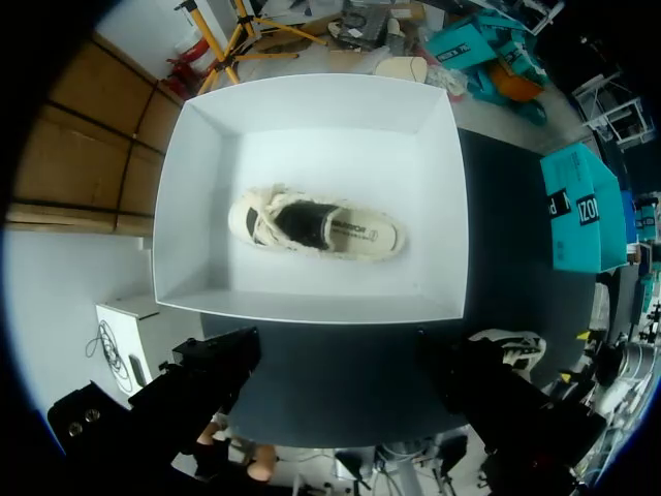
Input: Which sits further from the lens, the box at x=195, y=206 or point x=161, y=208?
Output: The box at x=195, y=206
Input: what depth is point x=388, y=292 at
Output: 345 mm
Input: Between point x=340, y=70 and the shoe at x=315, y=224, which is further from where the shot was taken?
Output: Point x=340, y=70
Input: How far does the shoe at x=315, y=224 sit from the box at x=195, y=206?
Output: 210 mm
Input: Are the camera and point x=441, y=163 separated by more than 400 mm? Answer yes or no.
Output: No
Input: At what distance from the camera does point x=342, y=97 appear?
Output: 254 mm
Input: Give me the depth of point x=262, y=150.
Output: 344 mm
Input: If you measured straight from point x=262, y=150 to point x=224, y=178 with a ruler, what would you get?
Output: 87 mm
